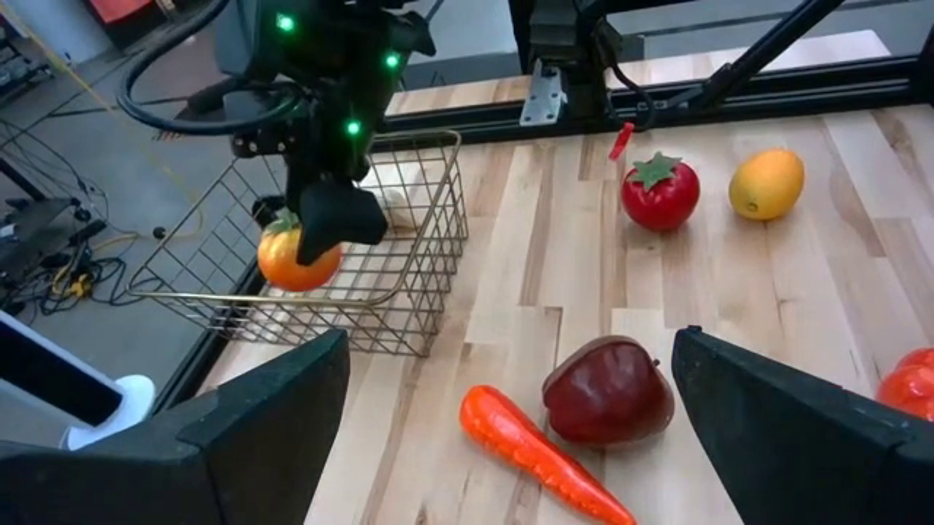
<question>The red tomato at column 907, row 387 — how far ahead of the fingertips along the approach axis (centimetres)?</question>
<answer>14.4</answer>
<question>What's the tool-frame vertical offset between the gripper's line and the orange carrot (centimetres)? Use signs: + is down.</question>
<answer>+16.8</answer>
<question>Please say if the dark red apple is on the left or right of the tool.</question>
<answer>right</answer>
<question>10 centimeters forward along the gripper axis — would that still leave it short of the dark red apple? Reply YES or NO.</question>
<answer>YES</answer>
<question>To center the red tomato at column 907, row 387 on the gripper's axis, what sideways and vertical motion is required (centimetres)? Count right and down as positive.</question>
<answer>[+25.1, +10.9]</answer>
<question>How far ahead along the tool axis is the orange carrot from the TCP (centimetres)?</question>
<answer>18.5</answer>
